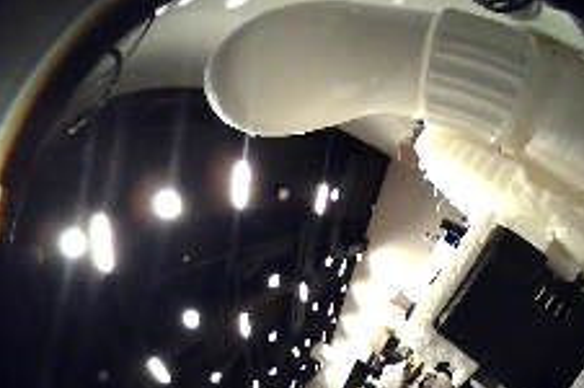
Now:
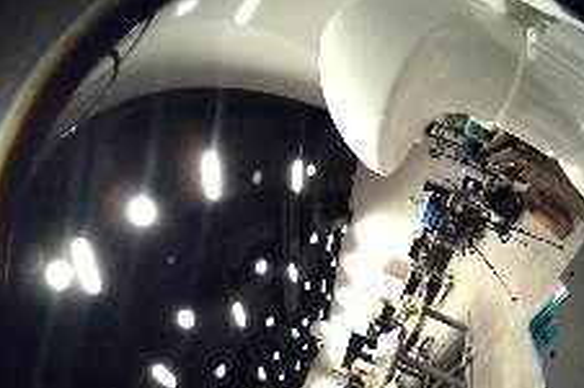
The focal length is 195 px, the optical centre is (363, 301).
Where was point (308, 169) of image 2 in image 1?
[332, 191]
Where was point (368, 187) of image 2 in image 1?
[386, 218]
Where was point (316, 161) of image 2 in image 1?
[340, 184]
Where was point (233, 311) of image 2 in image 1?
[239, 320]
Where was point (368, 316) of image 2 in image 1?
[371, 345]
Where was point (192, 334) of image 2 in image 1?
[195, 335]
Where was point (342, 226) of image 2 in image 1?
[357, 253]
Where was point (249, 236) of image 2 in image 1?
[265, 249]
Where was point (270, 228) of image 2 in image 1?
[288, 245]
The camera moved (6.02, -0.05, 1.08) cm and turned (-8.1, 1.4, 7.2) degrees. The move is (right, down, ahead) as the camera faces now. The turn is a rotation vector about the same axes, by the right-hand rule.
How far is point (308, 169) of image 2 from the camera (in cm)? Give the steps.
Same point in image 1: (332, 191)
Lens distortion: too large to triangulate
Estimated depth ≈ 394.2 cm
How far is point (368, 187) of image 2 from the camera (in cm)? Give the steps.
Same point in image 1: (386, 218)
Lens distortion: too large to triangulate
Estimated depth ≈ 541.1 cm
